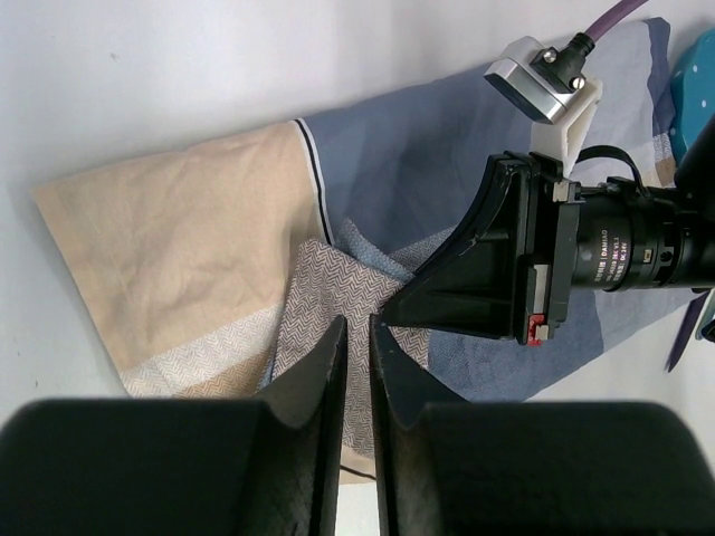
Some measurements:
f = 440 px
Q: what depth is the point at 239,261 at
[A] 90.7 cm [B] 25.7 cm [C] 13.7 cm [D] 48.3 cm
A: [B] 25.7 cm
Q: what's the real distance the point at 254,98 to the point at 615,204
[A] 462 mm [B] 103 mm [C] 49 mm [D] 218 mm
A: [D] 218 mm
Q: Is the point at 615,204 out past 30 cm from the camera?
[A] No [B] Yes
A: [A] No
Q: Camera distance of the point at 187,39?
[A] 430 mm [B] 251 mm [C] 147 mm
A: [B] 251 mm
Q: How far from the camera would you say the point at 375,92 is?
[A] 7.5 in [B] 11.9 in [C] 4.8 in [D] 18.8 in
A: [B] 11.9 in
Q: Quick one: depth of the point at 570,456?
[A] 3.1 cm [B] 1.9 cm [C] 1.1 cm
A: [A] 3.1 cm
